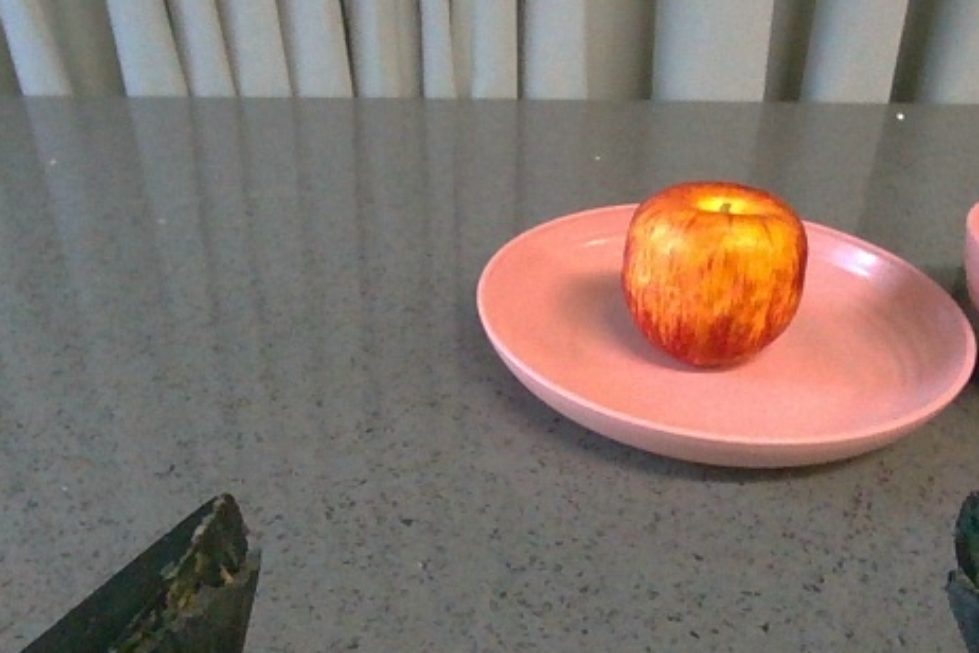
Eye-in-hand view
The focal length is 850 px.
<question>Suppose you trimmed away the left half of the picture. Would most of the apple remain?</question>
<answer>yes</answer>
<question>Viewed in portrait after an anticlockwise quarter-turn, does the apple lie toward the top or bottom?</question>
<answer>top</answer>
